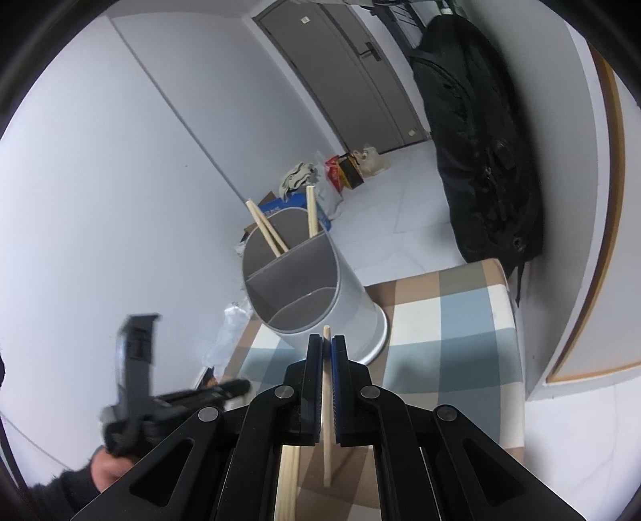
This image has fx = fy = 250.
Prompt: The spot at pixel 295,188 vs the spot at pixel 491,201, which is nearer the lens?
Response: The spot at pixel 491,201.

Prompt: Work out how far the black bag seen at 481,160 is from the camera's viewpoint.
Response: Approximately 239 millimetres.

Prompt: For this image, is the spot at pixel 340,151 less than 1000 millimetres away from the camera? Reply YES or NO.
Response: NO.

Prompt: what is distance of the spot at pixel 380,190 to the camera
Response: Approximately 1618 millimetres.

Prompt: Give me the depth of the spot at pixel 294,299.
Response: Approximately 284 millimetres.

Prompt: Compute the norm of the vector from the spot at pixel 295,188 to the black bag seen at 481,160.
Response: Approximately 1316 millimetres.

